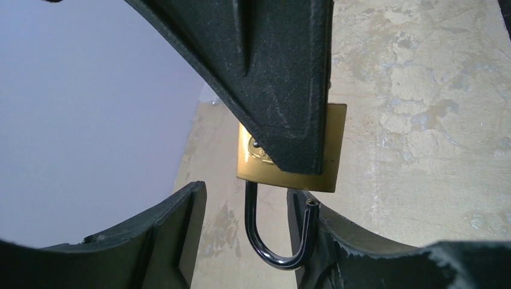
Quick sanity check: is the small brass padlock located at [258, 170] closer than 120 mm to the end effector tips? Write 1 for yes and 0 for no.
1
